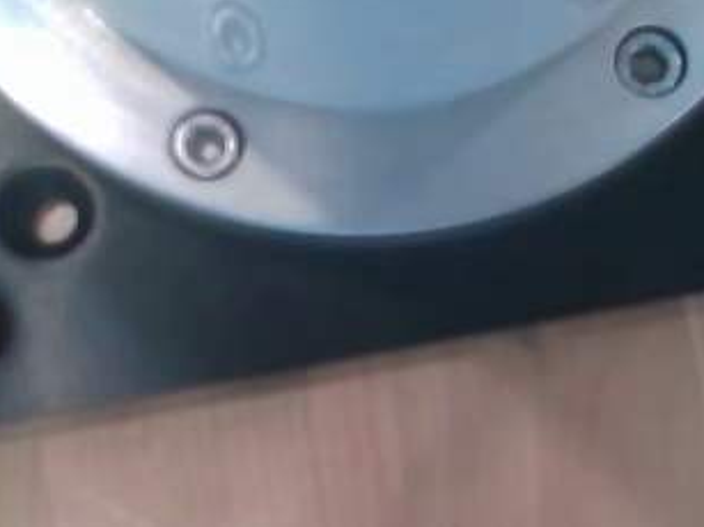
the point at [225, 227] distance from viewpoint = 17 cm.
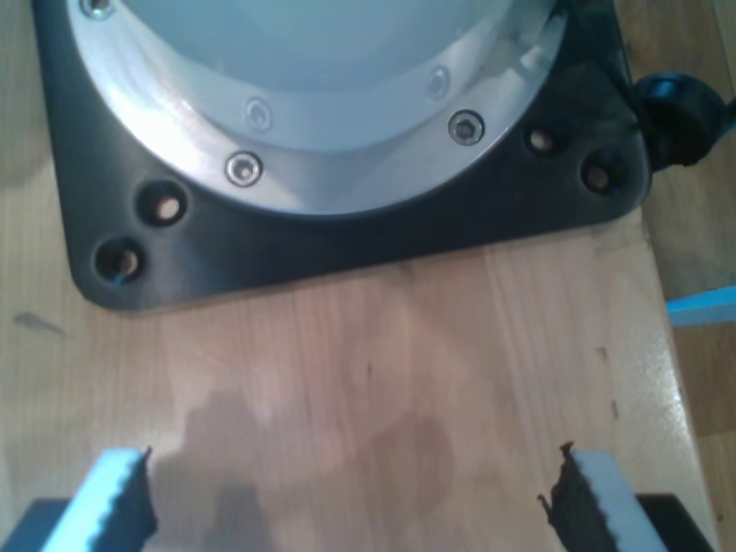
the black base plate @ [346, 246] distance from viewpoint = 18 cm.
